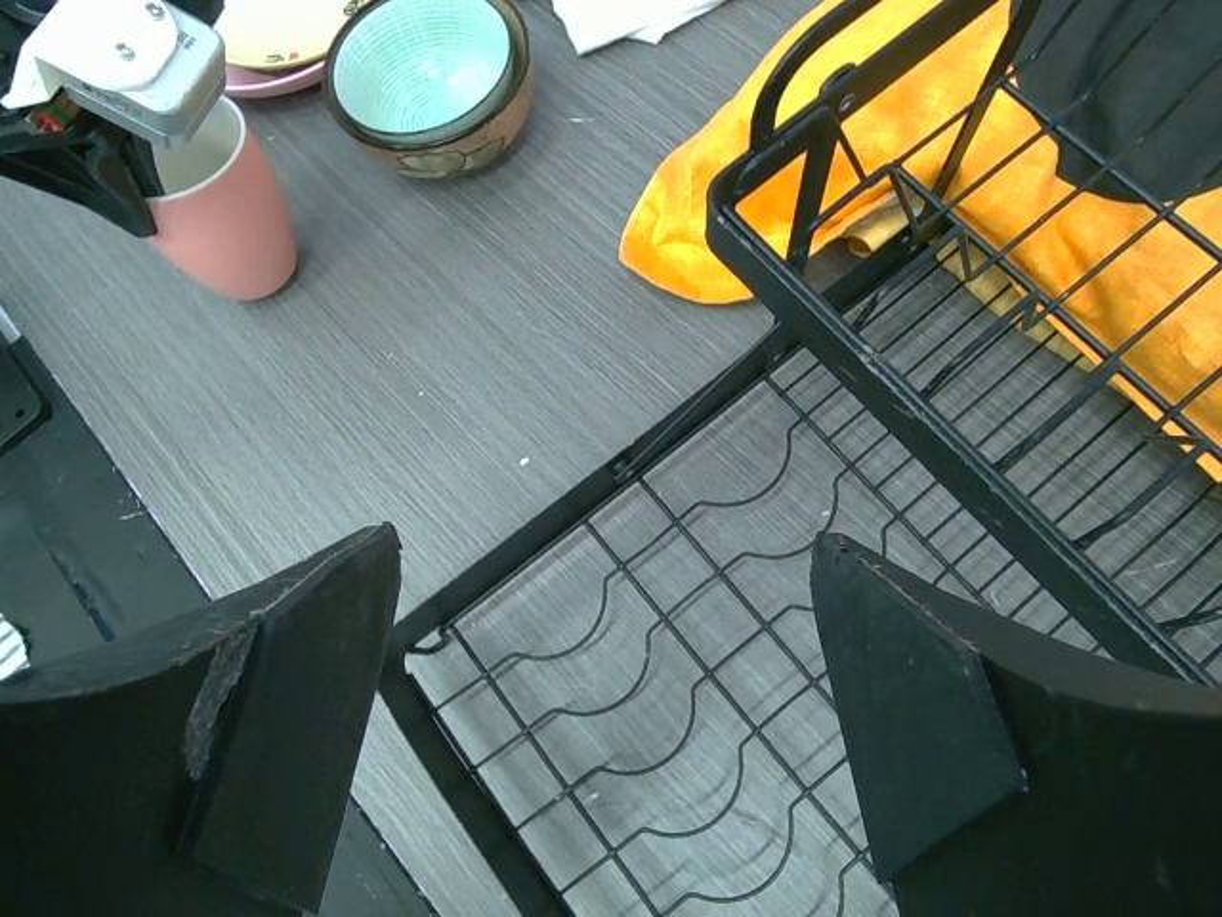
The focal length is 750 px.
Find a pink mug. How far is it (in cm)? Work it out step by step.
Pixel: (222, 220)
Endpoints: (152, 243), (275, 182)
Apparent size = sqrt((275 - 152)^2 + (243 - 182)^2) = 137 px
Real size: about 7.4 cm
Depth = focal length * real size / apparent size = 750 * 7.4 / 137 = 40.5 cm
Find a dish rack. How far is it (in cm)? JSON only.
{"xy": [613, 698], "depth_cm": 38.2}
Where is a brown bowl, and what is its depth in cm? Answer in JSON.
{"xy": [472, 151], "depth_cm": 44.9}
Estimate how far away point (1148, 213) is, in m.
0.308
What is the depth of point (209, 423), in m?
0.472
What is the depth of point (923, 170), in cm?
33.6
